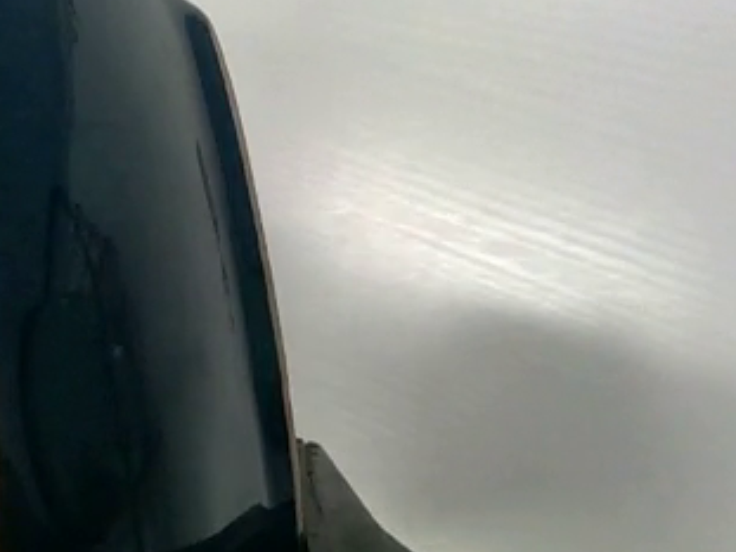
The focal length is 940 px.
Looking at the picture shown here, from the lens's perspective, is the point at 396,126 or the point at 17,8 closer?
the point at 17,8

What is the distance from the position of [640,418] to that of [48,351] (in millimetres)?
263

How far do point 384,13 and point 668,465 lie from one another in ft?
0.62

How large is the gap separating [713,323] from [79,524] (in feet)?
0.87

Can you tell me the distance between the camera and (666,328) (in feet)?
1.01

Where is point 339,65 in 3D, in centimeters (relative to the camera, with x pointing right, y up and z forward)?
(-1.2, 8.0, 36.3)

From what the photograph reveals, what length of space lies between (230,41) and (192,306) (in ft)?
0.99

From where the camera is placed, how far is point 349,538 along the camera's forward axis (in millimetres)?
99

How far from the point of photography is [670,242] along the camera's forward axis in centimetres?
31.1

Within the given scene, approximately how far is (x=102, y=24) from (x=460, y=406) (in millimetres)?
254

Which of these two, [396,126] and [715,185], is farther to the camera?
[396,126]

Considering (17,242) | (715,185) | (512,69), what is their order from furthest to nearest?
1. (512,69)
2. (715,185)
3. (17,242)

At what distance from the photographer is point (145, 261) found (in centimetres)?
8.9

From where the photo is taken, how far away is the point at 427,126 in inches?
13.66

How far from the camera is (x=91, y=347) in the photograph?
0.08m

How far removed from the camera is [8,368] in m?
0.07

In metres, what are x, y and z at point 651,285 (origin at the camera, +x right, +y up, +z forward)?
(0.090, -0.004, 0.311)

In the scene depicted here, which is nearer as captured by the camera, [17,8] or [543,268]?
[17,8]

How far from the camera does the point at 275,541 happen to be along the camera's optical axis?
111 millimetres

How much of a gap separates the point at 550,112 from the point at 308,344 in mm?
119

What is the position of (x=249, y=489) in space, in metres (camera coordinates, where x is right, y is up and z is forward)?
(-0.014, -0.025, 0.106)

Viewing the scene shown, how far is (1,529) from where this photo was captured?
0.221 ft

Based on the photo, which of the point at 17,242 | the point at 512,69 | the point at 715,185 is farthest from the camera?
the point at 512,69
